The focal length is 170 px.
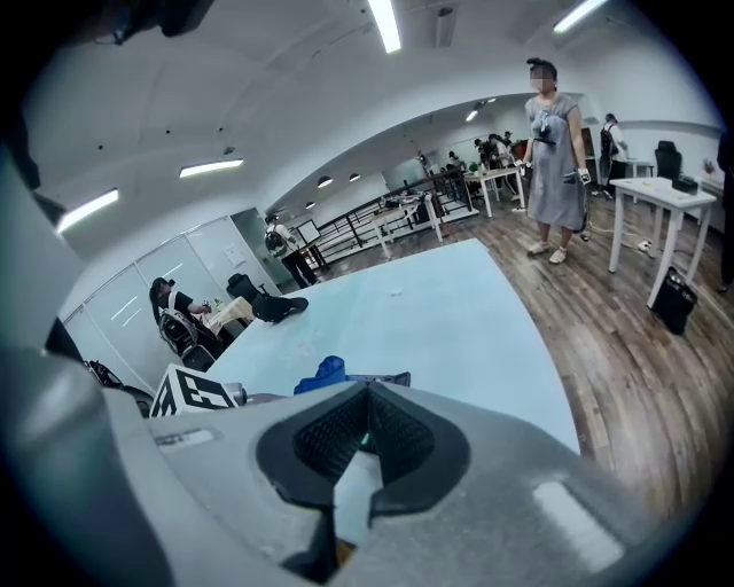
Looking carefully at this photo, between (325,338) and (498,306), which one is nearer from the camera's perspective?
(498,306)

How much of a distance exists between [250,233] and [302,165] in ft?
7.11

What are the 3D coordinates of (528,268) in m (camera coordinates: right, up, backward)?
(1.482, 0.258, -1.280)

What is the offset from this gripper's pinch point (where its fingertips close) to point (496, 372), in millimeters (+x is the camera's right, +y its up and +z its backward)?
(196, -61, -108)

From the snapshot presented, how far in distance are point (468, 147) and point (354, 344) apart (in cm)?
733.3

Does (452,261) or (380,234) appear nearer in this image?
(452,261)

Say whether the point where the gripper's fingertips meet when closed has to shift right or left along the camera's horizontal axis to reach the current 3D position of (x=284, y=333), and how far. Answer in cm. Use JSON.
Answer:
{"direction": "left", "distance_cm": 31.1}

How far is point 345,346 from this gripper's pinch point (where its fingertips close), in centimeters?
32.0

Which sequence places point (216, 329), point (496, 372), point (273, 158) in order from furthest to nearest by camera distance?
point (273, 158), point (216, 329), point (496, 372)

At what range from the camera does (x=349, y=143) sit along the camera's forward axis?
2.68m

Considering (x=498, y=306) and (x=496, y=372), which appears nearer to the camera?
(x=496, y=372)

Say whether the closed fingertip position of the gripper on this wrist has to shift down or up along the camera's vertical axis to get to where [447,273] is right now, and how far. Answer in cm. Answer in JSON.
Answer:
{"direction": "up", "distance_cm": 12.0}

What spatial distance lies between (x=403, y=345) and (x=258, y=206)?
505.6 centimetres

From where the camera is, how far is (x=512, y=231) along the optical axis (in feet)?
6.23

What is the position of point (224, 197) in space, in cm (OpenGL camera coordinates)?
(-323.3, 219.2, -286.3)

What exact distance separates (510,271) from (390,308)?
1.59m

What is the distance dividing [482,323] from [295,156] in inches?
173.70

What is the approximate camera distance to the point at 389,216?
2.42m

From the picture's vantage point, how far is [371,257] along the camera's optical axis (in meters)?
3.30

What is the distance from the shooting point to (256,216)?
3.73m

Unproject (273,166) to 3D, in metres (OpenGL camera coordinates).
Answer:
(-2.196, 2.957, -3.107)

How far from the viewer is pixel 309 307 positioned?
69.8cm

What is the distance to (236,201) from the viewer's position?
123.94 inches

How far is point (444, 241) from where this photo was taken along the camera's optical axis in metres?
2.50

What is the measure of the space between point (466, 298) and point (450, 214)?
3.69 meters

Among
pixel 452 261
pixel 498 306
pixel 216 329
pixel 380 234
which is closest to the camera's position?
pixel 498 306

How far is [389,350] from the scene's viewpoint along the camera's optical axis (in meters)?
0.35
